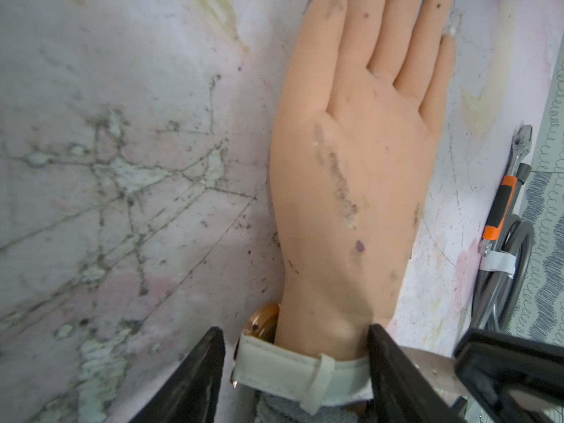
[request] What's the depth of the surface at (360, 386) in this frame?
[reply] roughly 8.8 centimetres
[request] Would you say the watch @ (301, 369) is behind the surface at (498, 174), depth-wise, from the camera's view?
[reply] no
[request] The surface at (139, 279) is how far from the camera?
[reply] roughly 8.4 centimetres
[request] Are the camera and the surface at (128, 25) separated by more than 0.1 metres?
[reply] no
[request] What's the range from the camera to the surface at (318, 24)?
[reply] roughly 8.2 centimetres
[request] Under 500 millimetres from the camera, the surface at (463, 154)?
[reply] yes
